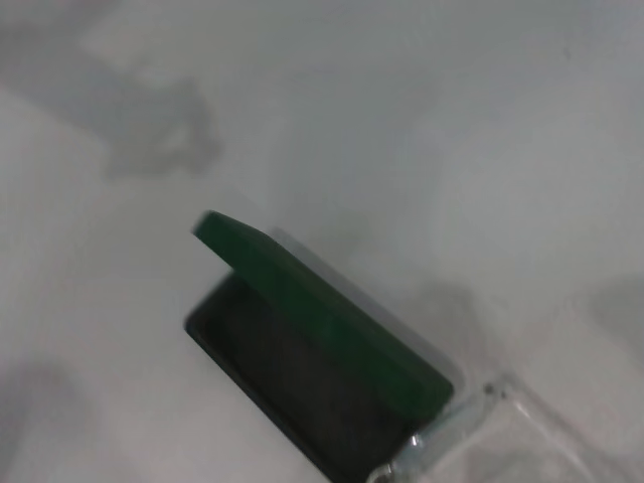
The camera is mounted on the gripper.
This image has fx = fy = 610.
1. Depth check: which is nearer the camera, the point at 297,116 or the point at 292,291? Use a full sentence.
In this photo, of the point at 297,116 and the point at 292,291, the one closer to the camera is the point at 292,291.
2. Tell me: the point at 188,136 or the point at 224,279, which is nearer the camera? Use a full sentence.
Comparing how far the point at 188,136 and the point at 224,279 are from the camera, the nearer is the point at 224,279.
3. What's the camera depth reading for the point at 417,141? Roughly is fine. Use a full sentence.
Looking through the camera, the point at 417,141 is about 17 inches away.
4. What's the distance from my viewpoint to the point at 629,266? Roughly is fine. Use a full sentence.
The camera is separated from the point at 629,266 by 14 inches.
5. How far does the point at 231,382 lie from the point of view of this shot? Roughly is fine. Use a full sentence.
Looking through the camera, the point at 231,382 is about 15 inches away.
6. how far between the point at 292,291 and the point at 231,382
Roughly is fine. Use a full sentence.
The point at 292,291 and the point at 231,382 sit about 4 inches from each other.
